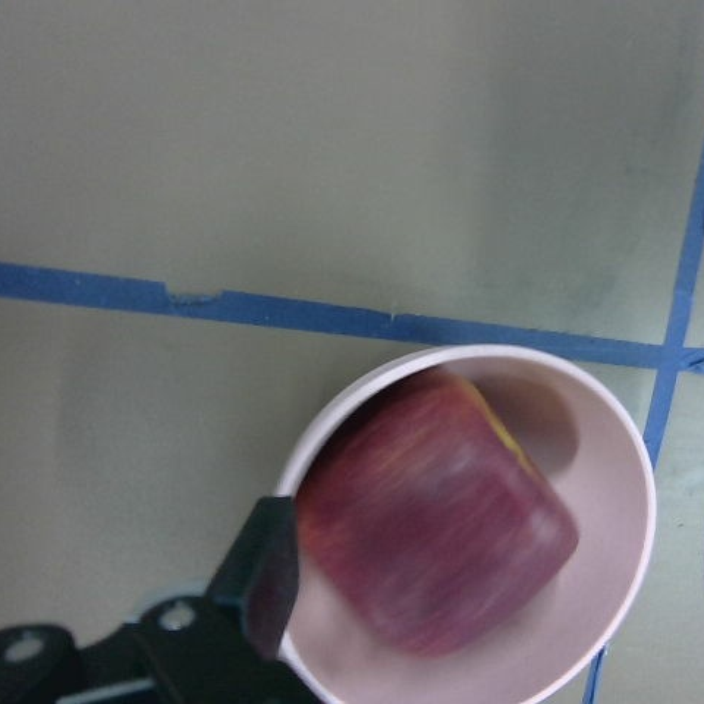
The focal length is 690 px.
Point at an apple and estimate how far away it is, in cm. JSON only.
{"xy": [433, 524], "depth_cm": 19.9}
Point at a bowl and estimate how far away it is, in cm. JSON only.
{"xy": [580, 436], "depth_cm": 23.2}
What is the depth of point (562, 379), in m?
0.22
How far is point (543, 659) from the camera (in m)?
0.23
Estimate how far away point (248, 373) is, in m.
0.22
